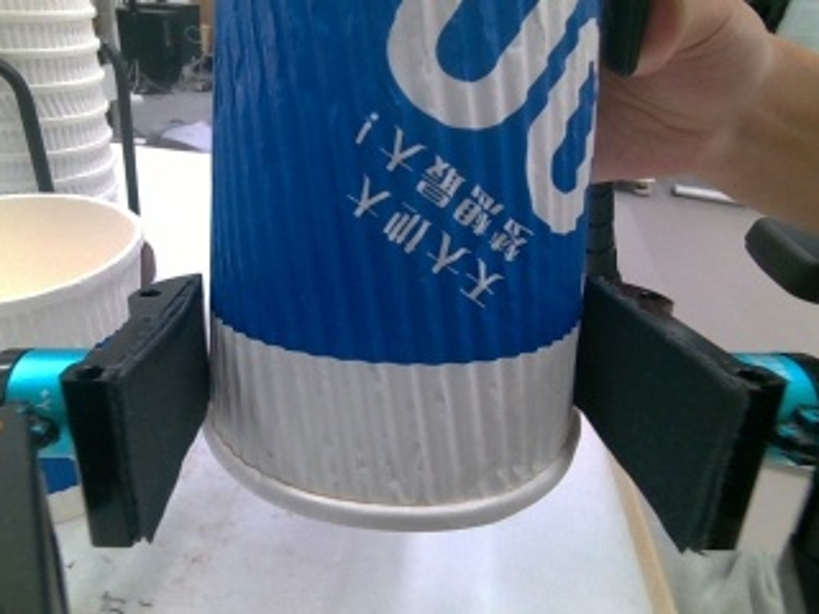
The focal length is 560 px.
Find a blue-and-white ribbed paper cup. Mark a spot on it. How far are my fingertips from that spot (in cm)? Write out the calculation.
Where the fingertips would meet: at (388, 343), depth: about 11.4 cm
Blue-and-white ribbed paper cup: at (403, 147), depth: about 7.1 cm
Forward = object depth - fingertip depth = 7.1 - 11.4 = -4.3 cm
Right of the fingertips: about -0.2 cm
Down from the fingertips: about -2.8 cm
Distance = sqrt(forward^2 + right^2 + down^2) = sqrt((-4.3)^2 + (-0.2)^2 + (-2.8)^2) = 5.1 cm
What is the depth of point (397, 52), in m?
0.068
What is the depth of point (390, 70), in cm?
6.8
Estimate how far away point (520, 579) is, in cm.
18.2
